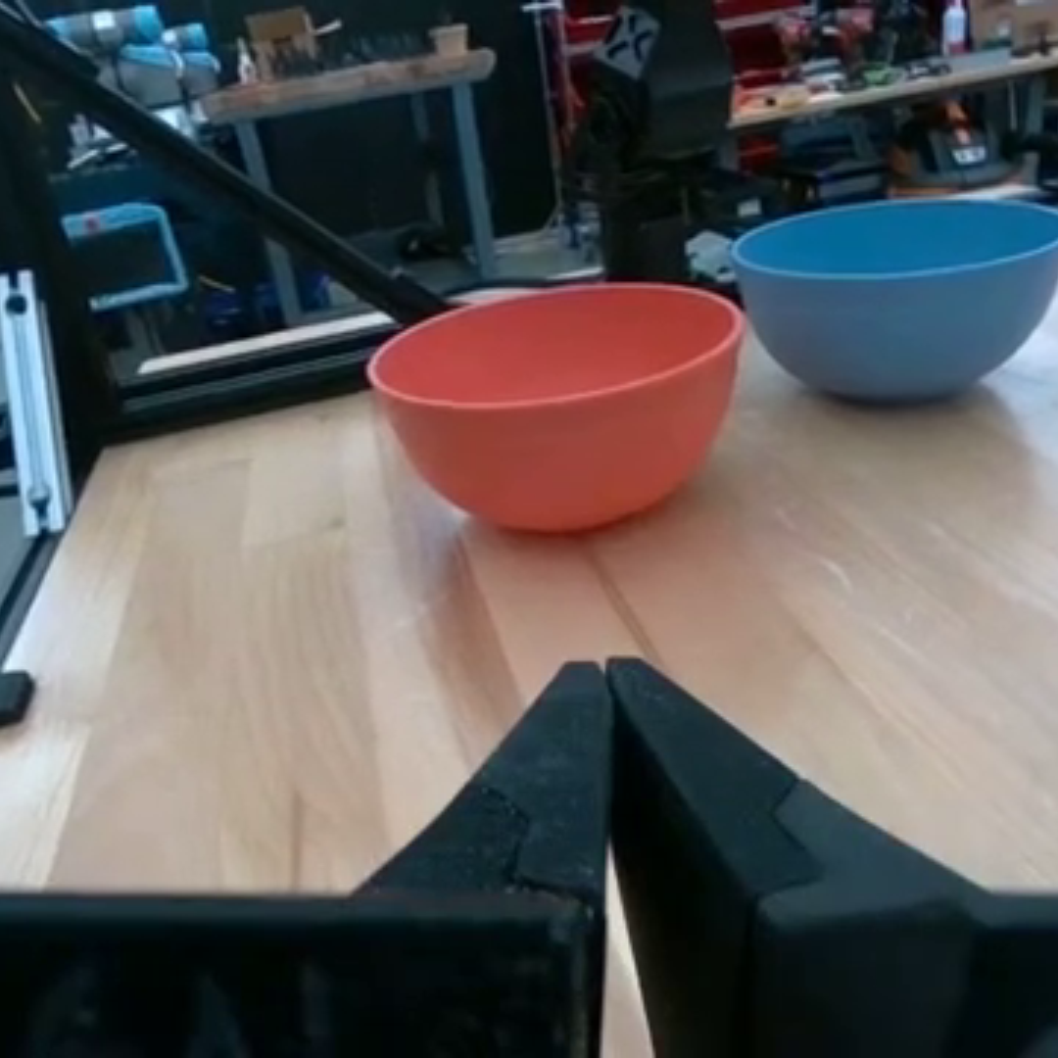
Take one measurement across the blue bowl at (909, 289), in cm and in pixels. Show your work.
True span ≈ 12.5 cm
Opposite edges: (745, 299), (1050, 299)
Span in pixels = 1050 - 745 = 305 px
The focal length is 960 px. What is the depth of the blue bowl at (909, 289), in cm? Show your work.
Distance from the camera = focal length × true span / span in pixels = 960 × 12.5 / 305 = 39.3 cm
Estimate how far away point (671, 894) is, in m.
0.08
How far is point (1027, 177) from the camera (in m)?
2.85
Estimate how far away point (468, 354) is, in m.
0.44
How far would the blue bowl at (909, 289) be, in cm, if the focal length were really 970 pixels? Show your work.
Distance from the camera = focal length × true span / span in pixels = 970 × 12.5 / 305 = 39.8 cm
